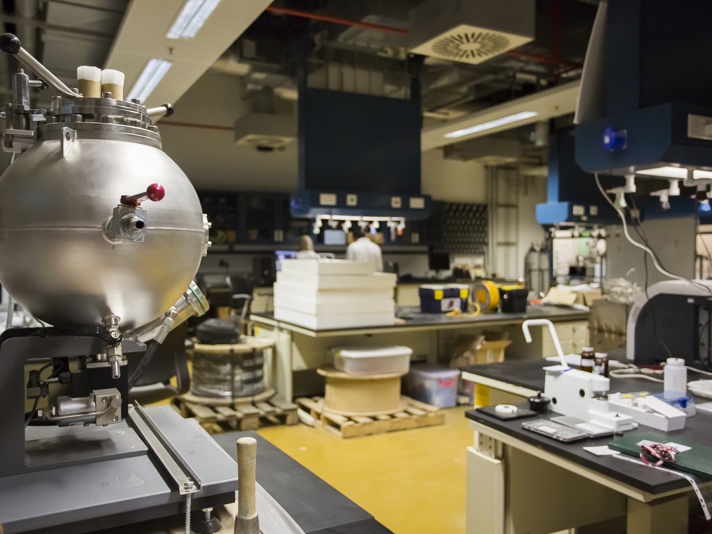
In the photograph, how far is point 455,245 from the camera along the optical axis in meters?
10.4

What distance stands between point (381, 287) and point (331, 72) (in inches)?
84.0

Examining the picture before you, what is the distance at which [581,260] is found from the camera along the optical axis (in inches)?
397

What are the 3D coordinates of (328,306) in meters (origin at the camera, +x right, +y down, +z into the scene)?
(-0.21, 0.30, 4.17)

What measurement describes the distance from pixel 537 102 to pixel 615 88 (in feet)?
8.57

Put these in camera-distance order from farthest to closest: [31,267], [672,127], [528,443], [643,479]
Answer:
[672,127]
[528,443]
[643,479]
[31,267]

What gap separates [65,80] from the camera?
437cm

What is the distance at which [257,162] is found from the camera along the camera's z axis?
8.91 metres

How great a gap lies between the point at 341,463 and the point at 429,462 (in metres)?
0.56

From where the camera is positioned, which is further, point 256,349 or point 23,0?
point 256,349

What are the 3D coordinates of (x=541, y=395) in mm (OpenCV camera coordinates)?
(691, 479, 2071)

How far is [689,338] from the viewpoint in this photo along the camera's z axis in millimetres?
2619

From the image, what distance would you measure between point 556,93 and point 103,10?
3.45m

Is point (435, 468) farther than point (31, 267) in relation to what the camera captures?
Yes

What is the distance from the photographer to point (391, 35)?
191 inches

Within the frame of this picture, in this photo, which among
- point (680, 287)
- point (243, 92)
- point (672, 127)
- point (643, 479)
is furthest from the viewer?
point (243, 92)

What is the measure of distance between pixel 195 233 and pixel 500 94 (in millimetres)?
6907

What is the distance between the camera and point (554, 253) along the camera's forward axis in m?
10.6

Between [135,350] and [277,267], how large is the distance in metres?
5.89

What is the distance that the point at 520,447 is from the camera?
1800mm

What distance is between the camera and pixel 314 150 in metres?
4.83

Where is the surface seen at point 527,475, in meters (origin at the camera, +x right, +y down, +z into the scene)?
(0.61, 0.74, 1.97)

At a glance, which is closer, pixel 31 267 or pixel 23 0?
pixel 31 267
